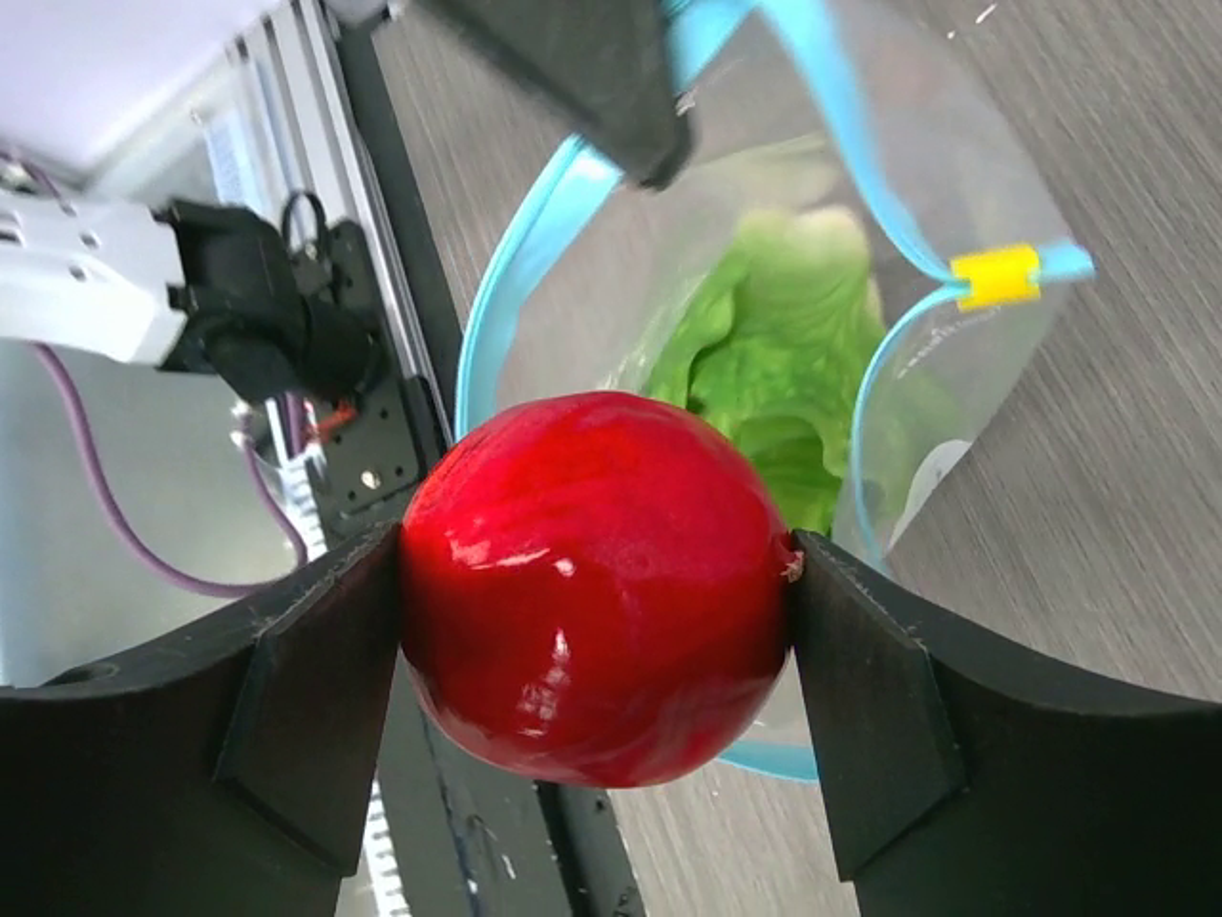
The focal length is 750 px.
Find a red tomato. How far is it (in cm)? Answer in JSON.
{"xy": [598, 587], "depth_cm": 11.2}
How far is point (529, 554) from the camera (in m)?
0.114
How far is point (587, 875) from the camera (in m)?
0.403
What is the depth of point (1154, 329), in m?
0.324
